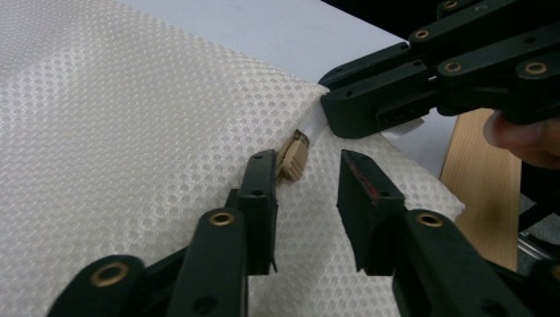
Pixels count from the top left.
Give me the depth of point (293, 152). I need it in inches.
about 5 inches
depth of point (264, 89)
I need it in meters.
about 0.12 meters
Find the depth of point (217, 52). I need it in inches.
about 6 inches
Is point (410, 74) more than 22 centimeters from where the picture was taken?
no
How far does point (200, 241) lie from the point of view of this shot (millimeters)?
about 58 millimeters
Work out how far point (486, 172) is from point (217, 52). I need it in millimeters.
about 199 millimeters
